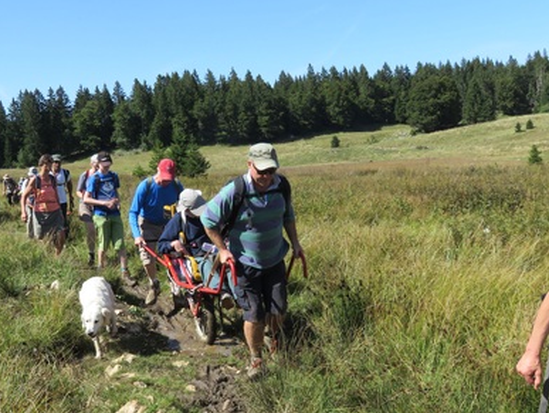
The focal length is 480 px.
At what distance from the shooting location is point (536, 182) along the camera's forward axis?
37.3ft

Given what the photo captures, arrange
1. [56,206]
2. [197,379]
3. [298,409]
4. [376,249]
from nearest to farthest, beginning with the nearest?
[298,409]
[197,379]
[376,249]
[56,206]

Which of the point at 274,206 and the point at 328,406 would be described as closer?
the point at 328,406

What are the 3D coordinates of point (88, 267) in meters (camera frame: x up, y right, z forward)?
(-0.99, -3.01, 7.55)

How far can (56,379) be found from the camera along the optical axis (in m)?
3.28

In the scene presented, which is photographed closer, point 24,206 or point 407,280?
point 407,280

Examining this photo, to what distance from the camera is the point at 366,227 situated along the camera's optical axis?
7.43 metres

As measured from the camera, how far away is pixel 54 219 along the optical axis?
788 centimetres

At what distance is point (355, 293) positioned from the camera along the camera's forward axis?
465 cm

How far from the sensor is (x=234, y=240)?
13.6ft

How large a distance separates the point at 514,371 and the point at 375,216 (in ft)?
20.5

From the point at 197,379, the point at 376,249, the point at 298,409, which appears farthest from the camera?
the point at 376,249

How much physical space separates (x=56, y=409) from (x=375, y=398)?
2107 millimetres

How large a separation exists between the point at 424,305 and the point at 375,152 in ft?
193

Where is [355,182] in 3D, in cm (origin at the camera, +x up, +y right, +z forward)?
(77, 265, 1646)

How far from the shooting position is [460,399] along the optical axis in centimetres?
316

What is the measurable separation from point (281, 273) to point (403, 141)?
242 ft

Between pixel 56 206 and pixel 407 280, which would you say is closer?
pixel 407 280

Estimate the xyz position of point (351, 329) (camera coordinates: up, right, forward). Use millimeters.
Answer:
(-1097, 668, 4282)

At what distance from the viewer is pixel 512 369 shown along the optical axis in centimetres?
332

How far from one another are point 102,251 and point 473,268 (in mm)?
5153

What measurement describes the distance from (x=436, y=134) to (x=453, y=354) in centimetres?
7632

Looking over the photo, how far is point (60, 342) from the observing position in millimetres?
4485
